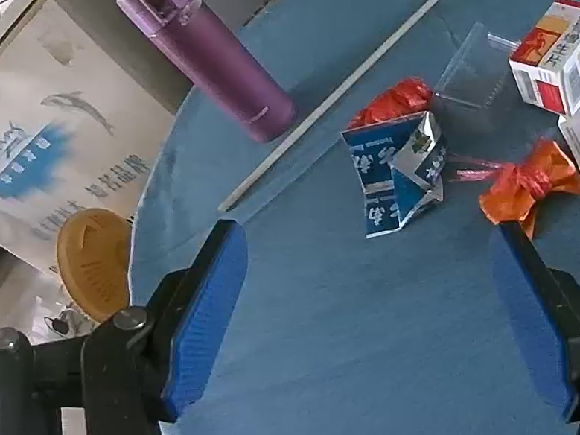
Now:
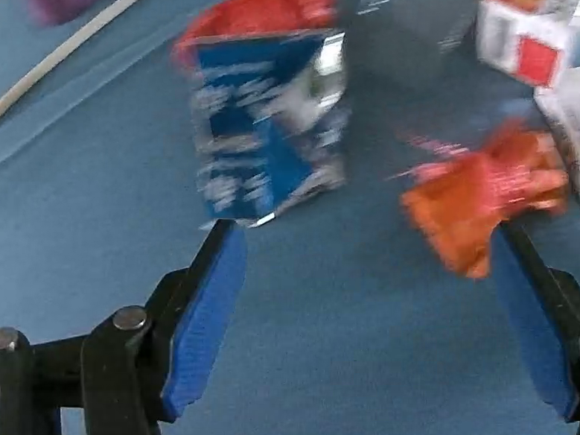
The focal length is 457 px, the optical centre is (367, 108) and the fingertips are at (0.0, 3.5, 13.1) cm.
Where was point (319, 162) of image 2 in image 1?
[426, 188]
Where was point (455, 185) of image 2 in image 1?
[501, 188]
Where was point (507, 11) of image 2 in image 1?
[524, 67]
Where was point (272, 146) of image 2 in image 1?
[397, 184]
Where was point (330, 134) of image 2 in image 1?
[431, 170]
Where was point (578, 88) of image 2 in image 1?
out of view
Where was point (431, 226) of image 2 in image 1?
[492, 215]
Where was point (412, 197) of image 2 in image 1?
[481, 199]
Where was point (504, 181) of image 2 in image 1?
[529, 180]
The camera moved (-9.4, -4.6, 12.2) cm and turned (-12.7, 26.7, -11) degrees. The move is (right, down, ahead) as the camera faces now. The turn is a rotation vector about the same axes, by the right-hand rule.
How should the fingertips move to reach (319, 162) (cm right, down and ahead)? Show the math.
Match in image 1: (426, 188)
Lens distortion: small
Corrected for the turn = (426, 188) rotated by (12.7, -26.7, 11) degrees = (200, 75)
Shift in x = 200 - 319 = -119 px
Pixels from centre = 200 - 367 = -167 px
Depth = (focal length * move right - pixels from centre * move ahead) / shift = (457 * (-9.4) - (-167) * 12.2) / (-119) = (-4295.8 - (-2037.4)) / (-119) = -2258.4 / (-119) = 19.0 cm
Right of the camera = (x - centre x) * depth / focal length = (319 - 367) * 19.0 / 457 = -2.0 cm
Down from the camera = (y - centre y) * depth / focal length = (162 - 108) * 19.0 / 457 = 2.2 cm
Offset = (right, down, depth) - fingertips = (-2.0, 2.2, 19.0) - (0.0, 3.5, 13.1) = (-2.0, -1.3, 5.9) cm
Would closing now pinch that exact spot? no
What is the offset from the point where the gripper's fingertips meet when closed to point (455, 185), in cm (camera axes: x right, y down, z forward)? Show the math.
Match in image 1: (501, 188)
Lens distortion: small
Corrected for the turn = (501, 188) rotated by (12.7, -26.7, 11) degrees = (276, 87)
Shift in x = 276 - 455 = -179 px
Pixels from centre = 276 - 367 = -91 px
Depth = (focal length * move right - pixels from centre * move ahead) / shift = (457 * (-9.4) - (-91) * 12.2) / (-179) = (-4295.8 - (-1110.2)) / (-179) = -3185.6 / (-179) = 17.8 cm
Right of the camera = (x - centre x) * depth / focal length = (455 - 367) * 17.8 / 457 = 3.4 cm
Down from the camera = (y - centre y) * depth / focal length = (185 - 108) * 17.8 / 457 = 3.0 cm
Offset = (right, down, depth) - fingertips = (3.4, 3.0, 17.8) - (0.0, 3.5, 13.1) = (3.4, -0.5, 4.7) cm
Would closing now pinch that exact spot? no
